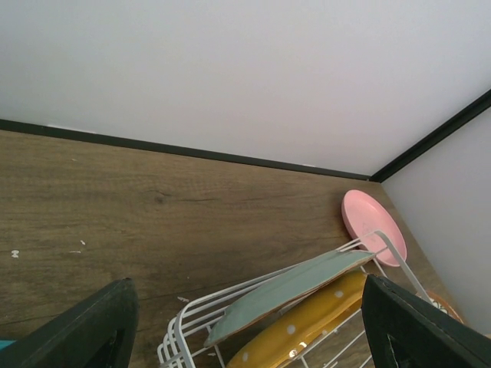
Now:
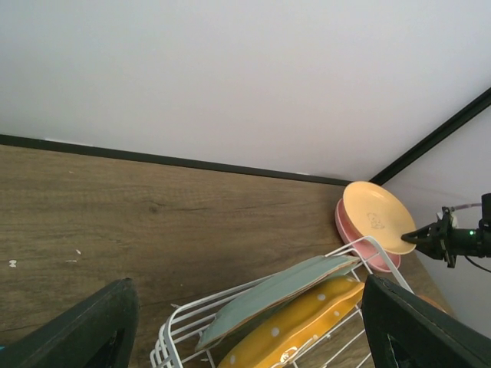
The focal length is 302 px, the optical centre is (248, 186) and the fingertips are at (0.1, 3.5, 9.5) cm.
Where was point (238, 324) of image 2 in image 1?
[252, 321]
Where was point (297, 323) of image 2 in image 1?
[314, 320]
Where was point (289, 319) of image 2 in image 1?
[306, 316]
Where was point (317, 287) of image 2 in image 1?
[334, 283]
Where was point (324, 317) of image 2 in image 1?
[342, 315]
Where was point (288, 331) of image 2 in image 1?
[305, 329]
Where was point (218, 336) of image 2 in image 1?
[230, 333]
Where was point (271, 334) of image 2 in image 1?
[287, 331]
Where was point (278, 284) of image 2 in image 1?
[292, 279]
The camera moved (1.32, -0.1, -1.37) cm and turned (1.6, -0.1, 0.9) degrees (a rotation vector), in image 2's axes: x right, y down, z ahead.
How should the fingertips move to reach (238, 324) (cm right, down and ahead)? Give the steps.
Match in image 1: (252, 321)
Lens distortion: small
With the camera's turn undone = (252, 321) rotated by (-1.6, 0.1, -0.9) degrees = (255, 331)
Parallax in x = 255 − 238 = 17 px
Pixels from centre = 255 − 248 = 7 px
Depth = (focal length × move right − pixels from centre × move ahead) ÷ parallax = (302 × 1.32 − 7 × (-1.37)) ÷ 17 = (398.64 − (-9.59)) ÷ 17 = 408.23 ÷ 17 = 24.0 cm
Right of the camera = (x − centre x) × depth ÷ focal length = (238 − 248) × 24.0 ÷ 302 = -0.8 cm
Down from the camera = (y − centre y) × depth ÷ focal length = (324 − 186) × 24.0 ÷ 302 = 11.0 cm
Offset = (right, down, depth) − fingertips = (-0.8, 11.0, 24.0) − (0.1, 3.5, 9.5) = (-0.9, 7.5, 14.5) cm
Between the fingers? no
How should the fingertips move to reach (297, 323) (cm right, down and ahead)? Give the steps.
Match in image 1: (314, 320)
Lens distortion: small
With the camera's turn undone = (314, 320) rotated by (-1.6, 0.1, -0.9) degrees = (318, 329)
Parallax in x = 318 − 297 = 21 px
Pixels from centre = 318 − 248 = 70 px
Depth = (focal length × move right − pixels from centre × move ahead) ÷ parallax = (302 × 1.32 − 70 × (-1.37)) ÷ 21 = (398.64 − (-95.9)) ÷ 21 = 494.54 ÷ 21 = 23.5 cm
Right of the camera = (x − centre x) × depth ÷ focal length = (297 − 248) × 23.5 ÷ 302 = 3.8 cm
Down from the camera = (y − centre y) × depth ÷ focal length = (323 − 186) × 23.5 ÷ 302 = 10.7 cm
Offset = (right, down, depth) − fingertips = (3.8, 10.7, 23.5) − (0.1, 3.5, 9.5) = (3.7, 7.2, 14.0) cm
Between the fingers? no
